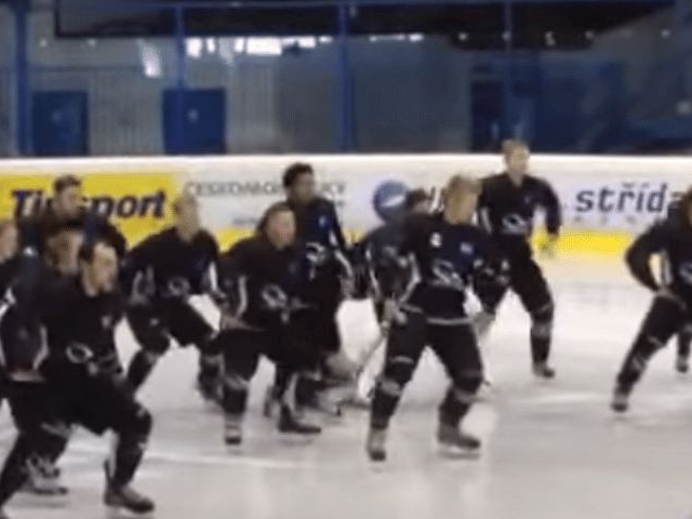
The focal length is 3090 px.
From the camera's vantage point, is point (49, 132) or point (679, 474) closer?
point (679, 474)

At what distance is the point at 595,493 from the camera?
15278mm

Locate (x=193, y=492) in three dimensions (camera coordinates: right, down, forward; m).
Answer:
(-0.76, 1.16, 15.45)

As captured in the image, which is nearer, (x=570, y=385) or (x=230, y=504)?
(x=230, y=504)

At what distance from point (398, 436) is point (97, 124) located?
18.7m

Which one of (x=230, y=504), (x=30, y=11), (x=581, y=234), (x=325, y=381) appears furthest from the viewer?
(x=30, y=11)

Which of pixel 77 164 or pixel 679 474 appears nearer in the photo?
pixel 679 474

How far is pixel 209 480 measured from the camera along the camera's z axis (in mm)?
15872

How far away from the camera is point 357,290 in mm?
18067

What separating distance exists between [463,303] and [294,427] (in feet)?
5.80

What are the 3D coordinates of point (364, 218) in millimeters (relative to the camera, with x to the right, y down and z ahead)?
(197, -422, 32188)

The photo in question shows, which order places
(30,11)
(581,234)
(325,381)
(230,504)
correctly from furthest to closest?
(30,11), (581,234), (325,381), (230,504)

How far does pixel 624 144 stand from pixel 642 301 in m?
9.43

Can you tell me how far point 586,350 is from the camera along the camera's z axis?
2224 centimetres

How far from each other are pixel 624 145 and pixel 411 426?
17.3 m

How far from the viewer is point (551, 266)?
2909cm

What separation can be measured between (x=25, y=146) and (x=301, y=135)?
10.3ft

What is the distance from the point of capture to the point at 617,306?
25386 millimetres

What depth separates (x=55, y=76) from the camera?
36.2 m

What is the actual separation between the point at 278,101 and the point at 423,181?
13.4 ft

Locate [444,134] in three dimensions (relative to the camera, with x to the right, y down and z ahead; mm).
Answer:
(1132, -1429, 35379)

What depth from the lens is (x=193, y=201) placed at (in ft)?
58.9

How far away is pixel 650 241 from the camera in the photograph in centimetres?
1806
